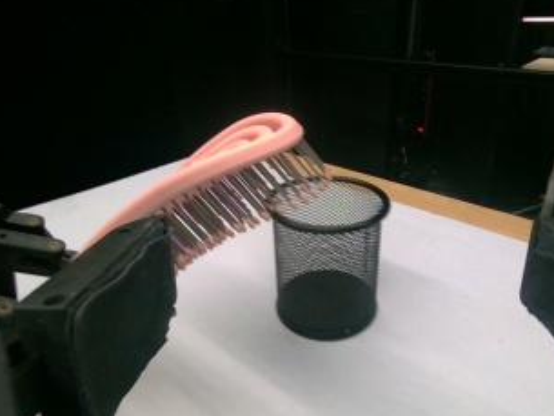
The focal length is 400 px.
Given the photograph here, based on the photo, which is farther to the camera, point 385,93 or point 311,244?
point 385,93

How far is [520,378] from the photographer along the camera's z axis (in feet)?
0.814

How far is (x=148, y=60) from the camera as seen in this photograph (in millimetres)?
1244

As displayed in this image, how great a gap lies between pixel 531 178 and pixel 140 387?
5.621ft

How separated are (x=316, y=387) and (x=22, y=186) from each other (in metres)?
1.132

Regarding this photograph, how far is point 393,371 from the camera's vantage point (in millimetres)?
263

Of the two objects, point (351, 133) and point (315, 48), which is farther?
point (351, 133)

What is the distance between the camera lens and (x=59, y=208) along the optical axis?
0.513 m

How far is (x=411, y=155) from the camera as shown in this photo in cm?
190.5

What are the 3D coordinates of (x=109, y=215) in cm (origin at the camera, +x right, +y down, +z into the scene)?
(-19.7, 0.9, 48.8)

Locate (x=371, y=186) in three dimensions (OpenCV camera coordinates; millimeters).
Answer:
(74, -17, 303)

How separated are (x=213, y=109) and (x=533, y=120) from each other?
1225 mm

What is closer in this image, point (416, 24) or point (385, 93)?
point (385, 93)

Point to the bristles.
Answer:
(231, 200)

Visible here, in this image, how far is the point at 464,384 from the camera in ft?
0.818

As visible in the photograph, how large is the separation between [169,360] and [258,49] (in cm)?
130.7

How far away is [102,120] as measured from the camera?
3.964 feet

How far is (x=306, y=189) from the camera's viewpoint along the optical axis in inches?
6.36
